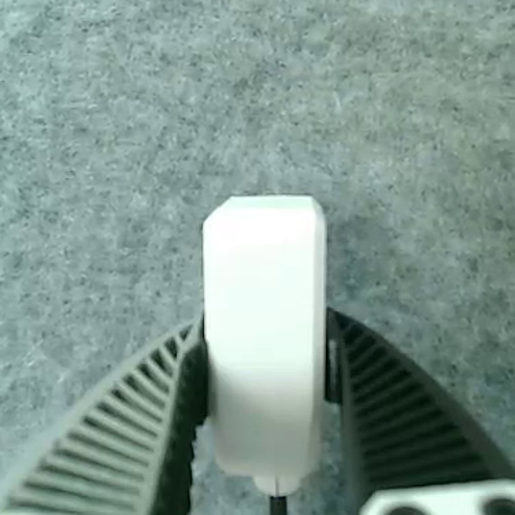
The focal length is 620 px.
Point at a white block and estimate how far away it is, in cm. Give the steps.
Pixel: (263, 241)
Edge pixels: (207, 345), (323, 345)
Size in the image = 323 − 207 = 116 px
Physical size ≈ 2.2 cm
Distance from the camera = focal length × physical size ÷ size in the image = 620 × 2.2 ÷ 116 = 11.8 cm
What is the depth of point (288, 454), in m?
0.12
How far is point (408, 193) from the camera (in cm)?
18.1
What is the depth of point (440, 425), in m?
0.09
